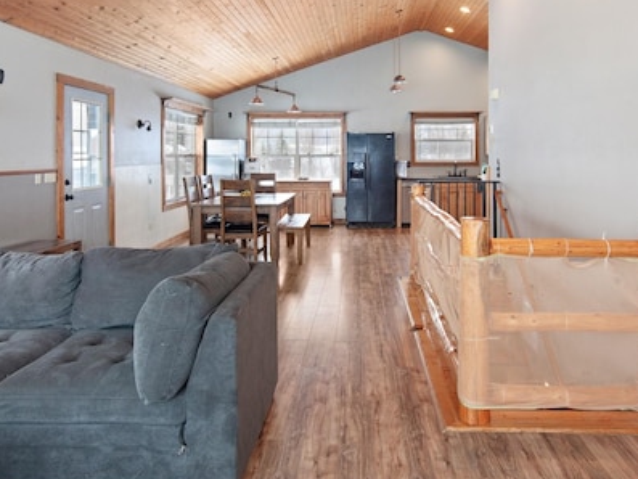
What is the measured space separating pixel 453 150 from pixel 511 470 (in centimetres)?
982

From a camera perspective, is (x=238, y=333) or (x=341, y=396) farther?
(x=341, y=396)

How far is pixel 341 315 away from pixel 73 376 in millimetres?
2911

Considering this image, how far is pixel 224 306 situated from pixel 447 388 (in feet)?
4.98

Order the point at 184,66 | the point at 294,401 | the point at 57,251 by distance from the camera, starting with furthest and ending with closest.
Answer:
the point at 184,66 → the point at 57,251 → the point at 294,401

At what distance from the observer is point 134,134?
781cm

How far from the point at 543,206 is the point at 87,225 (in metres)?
4.54

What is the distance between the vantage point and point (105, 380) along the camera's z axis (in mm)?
2290

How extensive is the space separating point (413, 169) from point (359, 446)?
941cm

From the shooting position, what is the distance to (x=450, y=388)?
10.9ft

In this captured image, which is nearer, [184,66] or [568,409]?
[568,409]

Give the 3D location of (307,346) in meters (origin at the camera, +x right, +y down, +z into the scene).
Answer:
(-0.07, 0.72, 4.20)

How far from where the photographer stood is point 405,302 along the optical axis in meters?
5.39

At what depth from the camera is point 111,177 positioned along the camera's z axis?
23.3ft

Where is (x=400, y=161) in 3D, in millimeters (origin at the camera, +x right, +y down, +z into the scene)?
(1537, -1456, 11455)

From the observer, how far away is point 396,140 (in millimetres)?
11665

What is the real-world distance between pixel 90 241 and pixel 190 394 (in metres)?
4.89

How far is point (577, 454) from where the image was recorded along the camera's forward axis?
2.60 meters

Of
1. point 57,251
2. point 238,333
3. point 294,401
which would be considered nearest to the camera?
point 238,333

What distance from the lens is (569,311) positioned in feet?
9.17

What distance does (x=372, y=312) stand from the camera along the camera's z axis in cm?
512

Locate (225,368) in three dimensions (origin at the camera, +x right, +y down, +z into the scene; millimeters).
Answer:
(-325, 454, 2216)

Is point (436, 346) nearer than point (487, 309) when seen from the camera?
No
